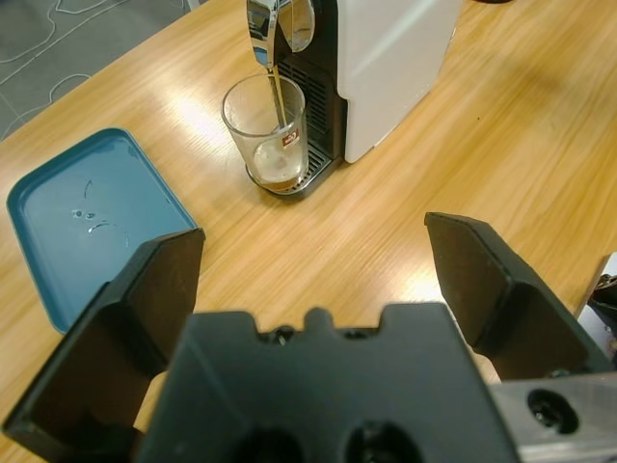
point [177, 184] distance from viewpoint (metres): 0.350
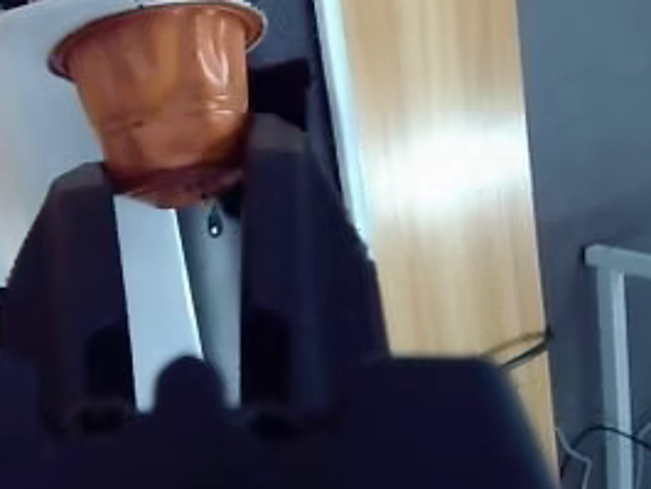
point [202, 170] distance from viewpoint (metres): 0.114
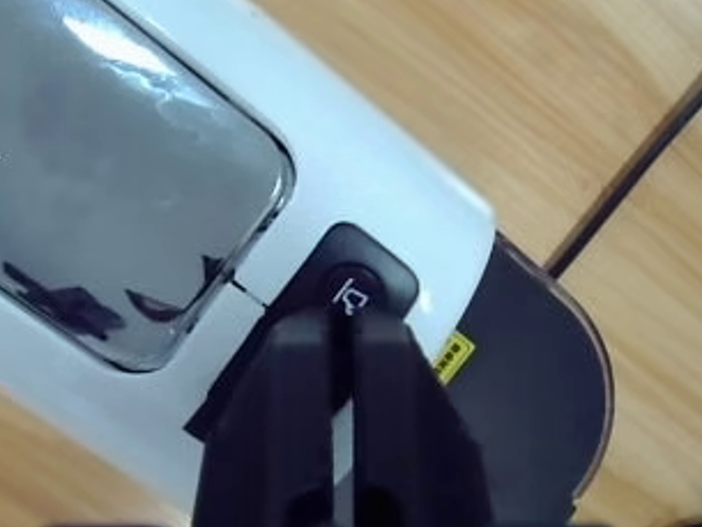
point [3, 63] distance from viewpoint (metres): 0.115
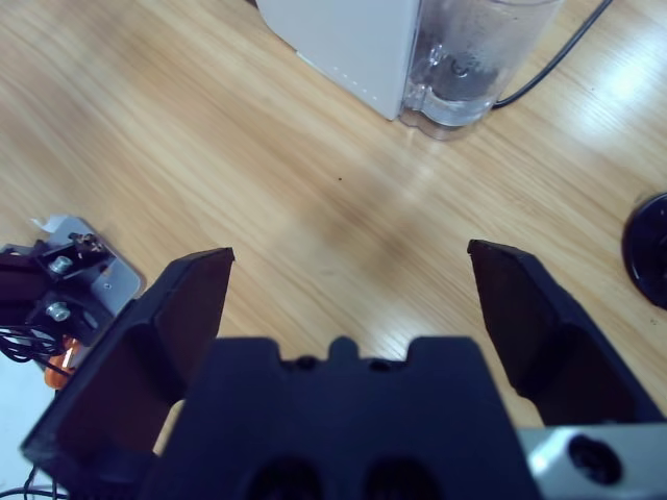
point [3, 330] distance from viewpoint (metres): 0.235
